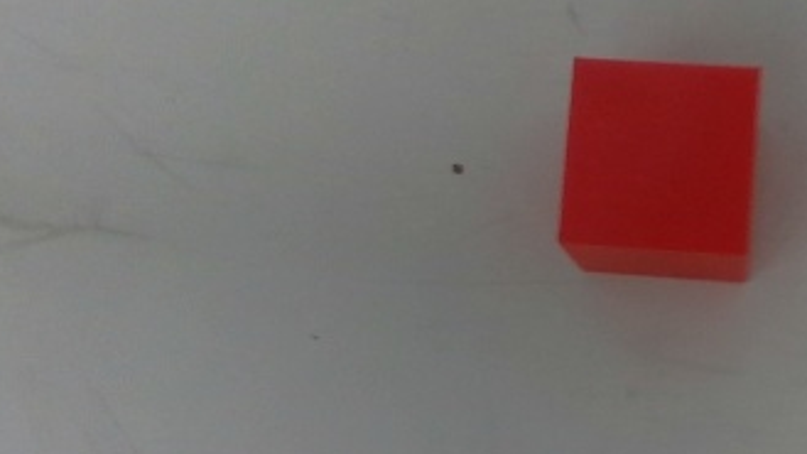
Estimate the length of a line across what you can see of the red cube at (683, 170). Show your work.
Real size ≈ 4.7 cm
Opposite edges: (564, 163), (753, 175)
Size in pixels = √((753 - 564)² + (175 - 163)²) = 189 px
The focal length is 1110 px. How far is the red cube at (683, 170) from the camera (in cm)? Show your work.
Depth = focal length × real size / size in pixels = 1110 × 4.7 / 189 = 27.6 cm
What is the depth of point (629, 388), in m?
0.319
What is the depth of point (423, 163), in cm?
33.5
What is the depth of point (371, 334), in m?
0.330
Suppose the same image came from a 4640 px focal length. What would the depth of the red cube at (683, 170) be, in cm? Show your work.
Depth = focal length × real size / size in pixels = 4640 × 4.7 / 189 = 115.4 cm
